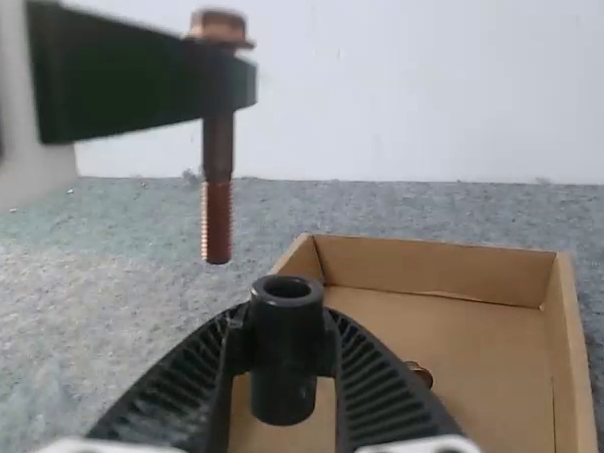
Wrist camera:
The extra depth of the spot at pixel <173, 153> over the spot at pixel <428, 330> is 28.4 cm.
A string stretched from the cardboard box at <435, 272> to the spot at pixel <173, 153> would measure 36.7 cm.
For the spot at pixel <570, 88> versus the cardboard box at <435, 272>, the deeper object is the spot at pixel <570, 88>.
